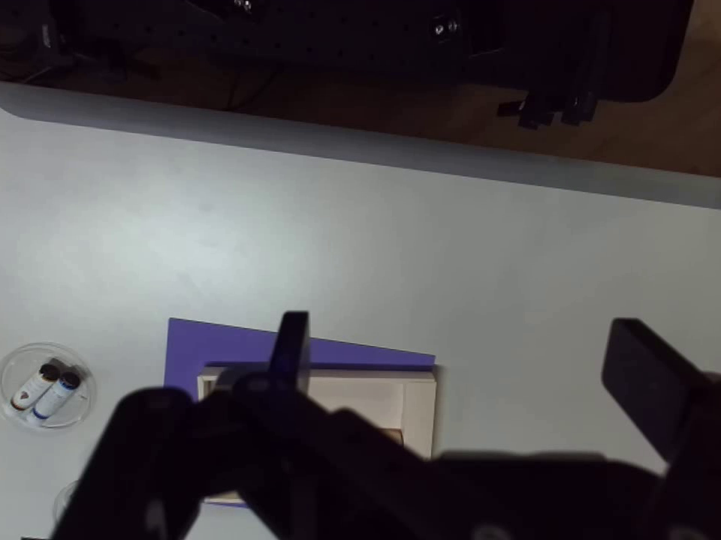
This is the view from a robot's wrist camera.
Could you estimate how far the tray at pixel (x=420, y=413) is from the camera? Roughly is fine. Its depth is about 68 cm.
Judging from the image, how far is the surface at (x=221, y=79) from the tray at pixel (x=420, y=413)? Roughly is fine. Best guess: 105 cm.
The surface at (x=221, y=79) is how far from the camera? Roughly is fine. The surface at (x=221, y=79) sits about 138 cm away.
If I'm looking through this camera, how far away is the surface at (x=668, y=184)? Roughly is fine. That's 65 cm.
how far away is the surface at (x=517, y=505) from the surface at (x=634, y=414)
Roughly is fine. About 8 cm apart.
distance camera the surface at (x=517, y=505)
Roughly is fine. It's about 8 cm away.
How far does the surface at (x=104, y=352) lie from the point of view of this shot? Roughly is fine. Roughly 67 cm from the viewpoint.
